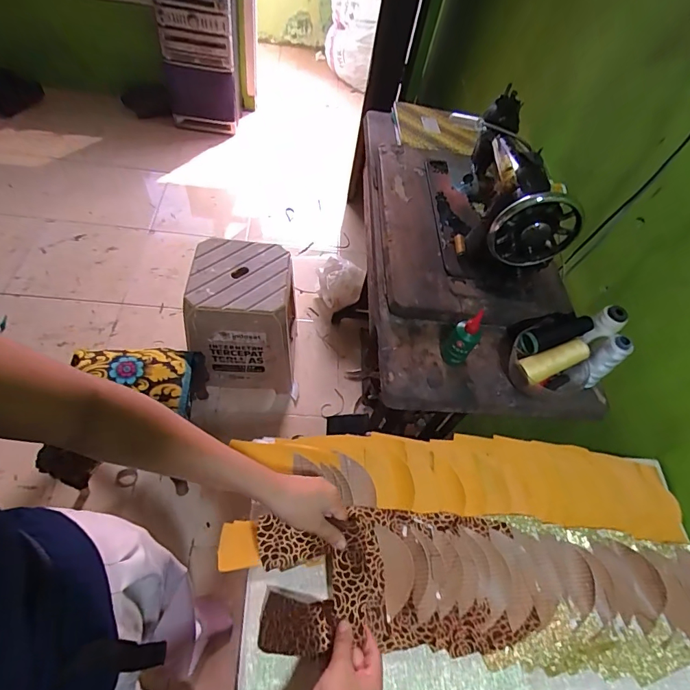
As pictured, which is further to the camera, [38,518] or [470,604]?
[470,604]

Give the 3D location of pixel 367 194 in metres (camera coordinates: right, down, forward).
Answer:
(0.054, -0.355, 0.988)

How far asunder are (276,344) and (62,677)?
37.30 inches

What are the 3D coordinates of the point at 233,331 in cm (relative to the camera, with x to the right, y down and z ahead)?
(-31.7, -3.8, 119.3)

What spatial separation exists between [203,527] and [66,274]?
1.139 meters

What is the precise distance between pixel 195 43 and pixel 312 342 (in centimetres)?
155.1

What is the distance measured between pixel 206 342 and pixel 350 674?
38.66 inches

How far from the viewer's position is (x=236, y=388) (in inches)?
57.51

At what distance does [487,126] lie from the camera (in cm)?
83.4

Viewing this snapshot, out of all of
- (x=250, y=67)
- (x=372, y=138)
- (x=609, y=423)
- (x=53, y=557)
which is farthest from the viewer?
(x=250, y=67)

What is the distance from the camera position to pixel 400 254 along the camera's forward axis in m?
0.803

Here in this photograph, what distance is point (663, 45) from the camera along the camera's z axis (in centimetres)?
74.8

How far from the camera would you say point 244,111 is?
2517 millimetres

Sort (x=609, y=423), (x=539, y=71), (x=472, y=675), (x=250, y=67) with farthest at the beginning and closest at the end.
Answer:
(x=250, y=67)
(x=539, y=71)
(x=609, y=423)
(x=472, y=675)

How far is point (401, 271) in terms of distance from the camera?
30.82 inches

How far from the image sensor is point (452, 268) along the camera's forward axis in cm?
82.1

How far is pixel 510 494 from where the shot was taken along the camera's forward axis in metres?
0.578

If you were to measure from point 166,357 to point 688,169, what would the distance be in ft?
3.673

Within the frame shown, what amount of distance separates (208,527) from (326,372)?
0.632 meters

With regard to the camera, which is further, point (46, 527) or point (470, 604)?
point (470, 604)

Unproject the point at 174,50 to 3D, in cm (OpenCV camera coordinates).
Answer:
(-84.2, -145.5, 207.2)

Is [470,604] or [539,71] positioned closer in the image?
[470,604]

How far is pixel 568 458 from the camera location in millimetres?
610
